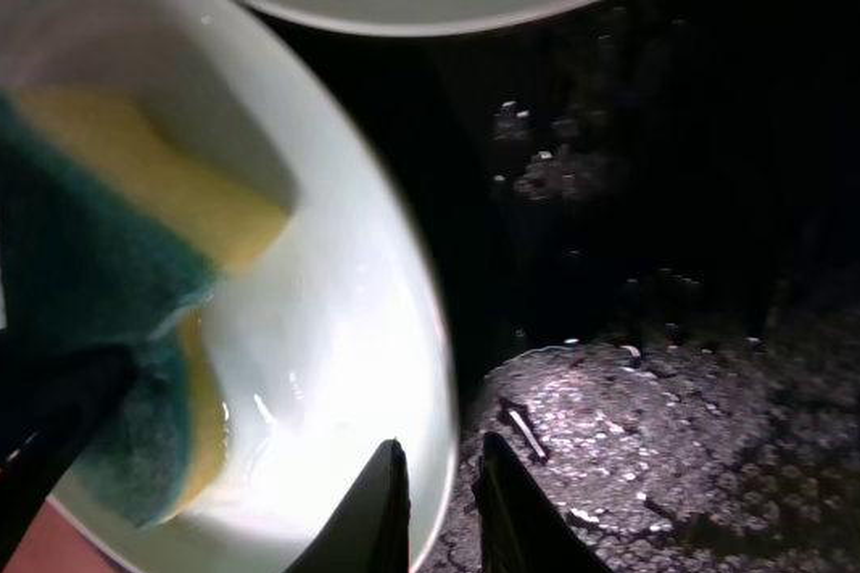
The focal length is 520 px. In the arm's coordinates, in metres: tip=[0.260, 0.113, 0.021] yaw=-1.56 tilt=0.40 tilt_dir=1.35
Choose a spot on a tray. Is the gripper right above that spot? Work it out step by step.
Tray: at (691, 322)
Where the gripper would land: (478, 397)
Offset right in the picture ≈ 0.041 m
Offset up in the picture ≈ 0.027 m
Picture right, in the arm's axes = (cos(yaw), sin(yaw)) = (cos(-1.56), sin(-1.56)) = (0.011, -1.000)
Picture up, in the arm's axes = (-sin(yaw), cos(yaw)) = (1.000, 0.011)
Move = offset right * picture right + offset up * picture up = 0.041 * (0.011, -1.000) + 0.027 * (1.000, 0.011) = (0.027, -0.041) m
Goal = tip + move = (0.260, 0.113) + (0.027, -0.041) = (0.287, 0.072) m
Length of the move = sqrt(0.027^2 + (-0.041)^2) = 0.049 m
Lined up (within 0.02 m)? 0.049 >= 0.02, so no
